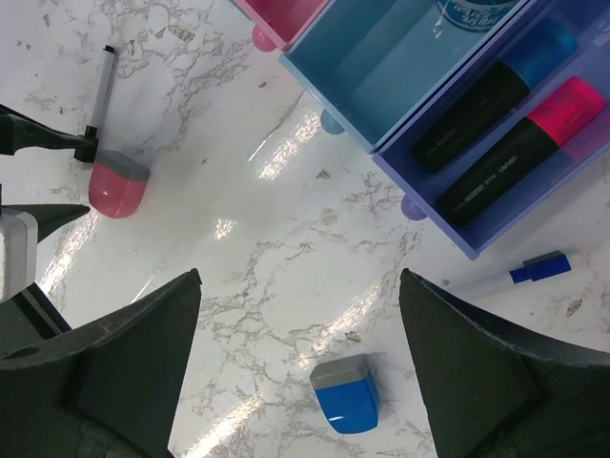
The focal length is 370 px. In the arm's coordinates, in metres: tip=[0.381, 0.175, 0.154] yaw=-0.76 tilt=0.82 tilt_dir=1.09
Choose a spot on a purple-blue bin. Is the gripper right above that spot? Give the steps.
Purple-blue bin: at (585, 19)
Going straight down, the gripper lands at: (352, 241)
Error right in the picture ≈ 0.141 m
Error up in the picture ≈ 0.138 m
Picture right, in the arm's axes = (cos(yaw), sin(yaw)) = (cos(-0.76), sin(-0.76)) = (0.725, -0.689)
Picture up, in the arm's axes = (-sin(yaw), cos(yaw)) = (0.689, 0.725)
Move = error right × picture right + error up × picture up = 0.141 × (0.725, -0.689) + 0.138 × (0.689, 0.725) = (0.197, 0.003) m
Goal = tip + move = (0.381, 0.175) + (0.197, 0.003) = (0.578, 0.178) m
Distance to move = √(0.197² + 0.003²) = 0.197 m
Lined up (within 0.02 m)? 0.197 ≥ 0.02, so no
